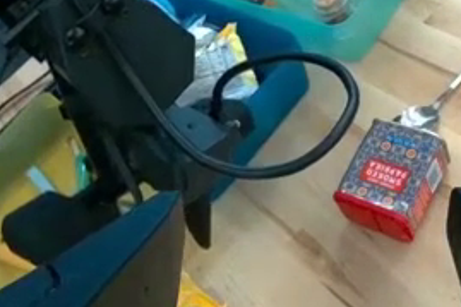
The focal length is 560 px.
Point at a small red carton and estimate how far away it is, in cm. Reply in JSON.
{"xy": [393, 174], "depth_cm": 44.4}
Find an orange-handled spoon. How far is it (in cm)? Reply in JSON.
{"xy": [420, 117], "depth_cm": 50.2}
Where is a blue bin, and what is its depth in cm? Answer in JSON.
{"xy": [283, 78], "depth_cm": 54.1}
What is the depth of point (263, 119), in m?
0.548
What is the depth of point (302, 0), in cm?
66.2
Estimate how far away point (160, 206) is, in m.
0.098
